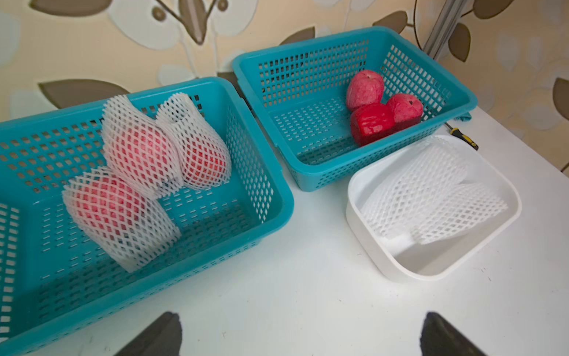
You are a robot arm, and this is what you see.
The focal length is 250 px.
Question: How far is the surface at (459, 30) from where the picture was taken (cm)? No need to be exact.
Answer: Roughly 59 cm from the viewpoint.

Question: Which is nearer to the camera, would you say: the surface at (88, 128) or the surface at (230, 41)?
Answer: That's the surface at (88, 128).

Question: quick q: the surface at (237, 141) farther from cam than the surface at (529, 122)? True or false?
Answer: False.

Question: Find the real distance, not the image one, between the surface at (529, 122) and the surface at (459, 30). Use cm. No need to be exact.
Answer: They're about 27 cm apart.

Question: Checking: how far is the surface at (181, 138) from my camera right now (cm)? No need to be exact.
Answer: I'd say 32 cm.

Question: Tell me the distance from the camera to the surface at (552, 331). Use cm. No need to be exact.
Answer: The depth is 29 cm.

